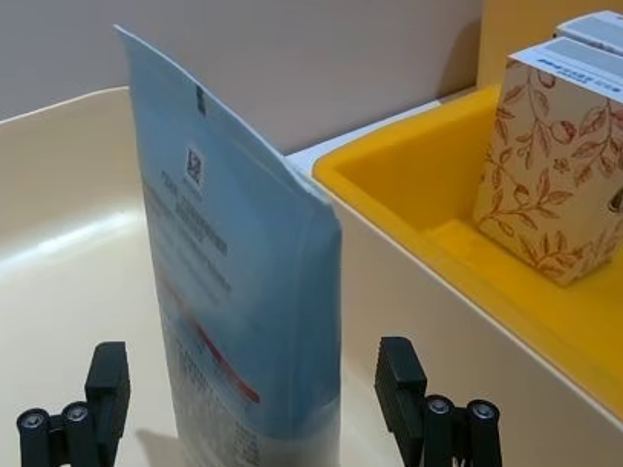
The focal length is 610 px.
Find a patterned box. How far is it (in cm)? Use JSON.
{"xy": [582, 112], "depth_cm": 24.9}
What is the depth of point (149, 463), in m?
0.248
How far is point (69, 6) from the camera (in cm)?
30.0
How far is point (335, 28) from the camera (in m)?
0.384
